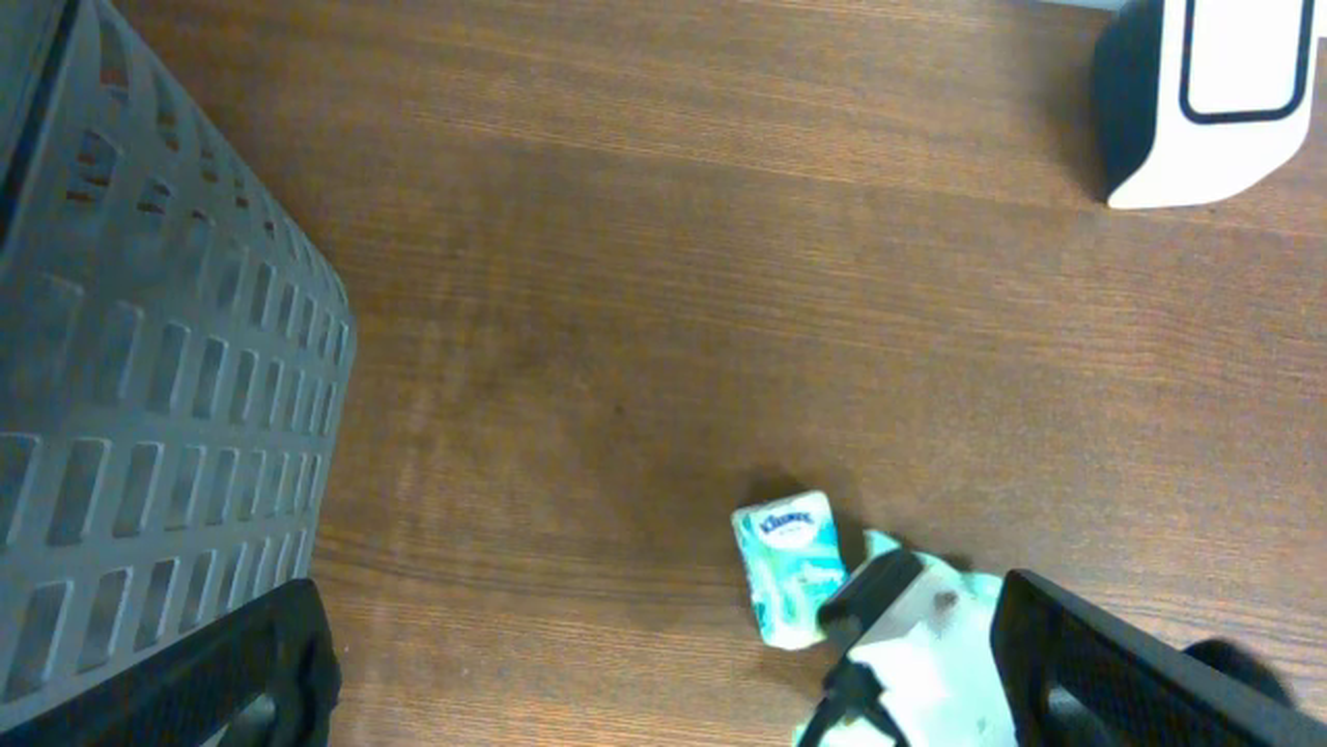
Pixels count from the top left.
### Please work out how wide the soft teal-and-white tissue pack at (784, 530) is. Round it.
2 inches

